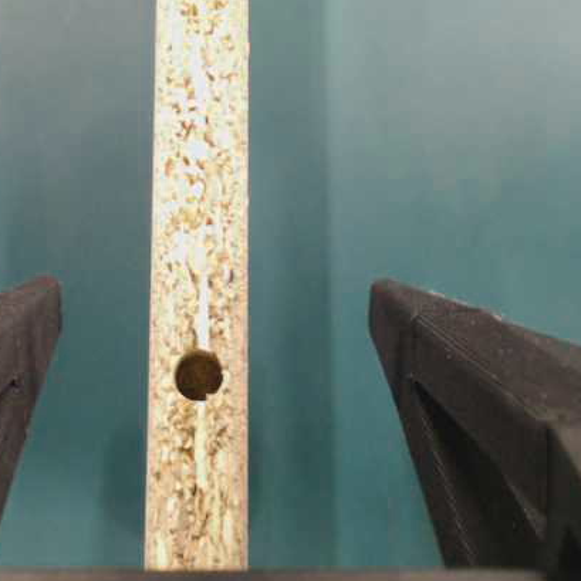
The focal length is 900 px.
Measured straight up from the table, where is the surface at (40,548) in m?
0.000

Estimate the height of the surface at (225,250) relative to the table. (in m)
0.049

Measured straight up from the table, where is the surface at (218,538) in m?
0.052

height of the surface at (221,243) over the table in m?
0.049

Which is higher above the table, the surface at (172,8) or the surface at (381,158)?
surface at (172,8)

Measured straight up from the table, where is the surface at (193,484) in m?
0.051

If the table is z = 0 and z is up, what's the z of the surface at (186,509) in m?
0.052

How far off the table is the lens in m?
0.195

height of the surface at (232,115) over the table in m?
0.049

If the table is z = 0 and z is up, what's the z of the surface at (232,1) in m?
0.049

